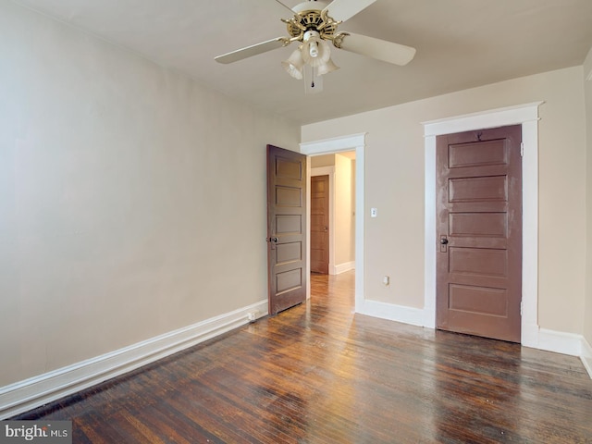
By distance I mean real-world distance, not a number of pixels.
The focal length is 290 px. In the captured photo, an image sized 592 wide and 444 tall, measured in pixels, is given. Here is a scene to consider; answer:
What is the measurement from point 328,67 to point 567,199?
8.33ft

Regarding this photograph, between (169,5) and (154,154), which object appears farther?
(154,154)

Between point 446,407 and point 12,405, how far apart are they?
2774 millimetres

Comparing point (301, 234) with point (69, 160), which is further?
point (301, 234)

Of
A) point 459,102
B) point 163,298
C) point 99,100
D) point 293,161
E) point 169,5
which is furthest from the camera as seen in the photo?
point 293,161

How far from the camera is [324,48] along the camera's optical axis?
66.0 inches

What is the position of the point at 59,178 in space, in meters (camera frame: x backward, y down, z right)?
(-2.03, -0.30, -1.64)

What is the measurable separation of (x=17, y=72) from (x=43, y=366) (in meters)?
1.92

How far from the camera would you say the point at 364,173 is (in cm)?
374

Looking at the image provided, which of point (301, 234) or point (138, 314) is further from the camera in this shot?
point (301, 234)

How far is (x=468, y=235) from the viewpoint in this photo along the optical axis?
10.1ft

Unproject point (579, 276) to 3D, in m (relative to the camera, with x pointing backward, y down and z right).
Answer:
(-2.61, 0.48, 2.54)

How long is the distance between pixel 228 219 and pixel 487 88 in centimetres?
302

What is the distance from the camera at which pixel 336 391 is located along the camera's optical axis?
6.88ft

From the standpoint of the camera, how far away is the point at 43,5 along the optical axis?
6.10ft

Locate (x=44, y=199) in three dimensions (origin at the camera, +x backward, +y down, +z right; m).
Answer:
(-1.96, -0.15, -1.69)

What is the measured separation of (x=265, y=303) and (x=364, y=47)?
3.01 metres

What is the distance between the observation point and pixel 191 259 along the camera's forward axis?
9.45 ft

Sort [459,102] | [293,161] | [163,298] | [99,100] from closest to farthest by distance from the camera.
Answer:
[99,100] → [163,298] → [459,102] → [293,161]

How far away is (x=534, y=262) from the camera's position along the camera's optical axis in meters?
2.79

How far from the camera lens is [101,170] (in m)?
2.23

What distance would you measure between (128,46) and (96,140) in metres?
0.80

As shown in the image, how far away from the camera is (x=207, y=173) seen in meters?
3.03
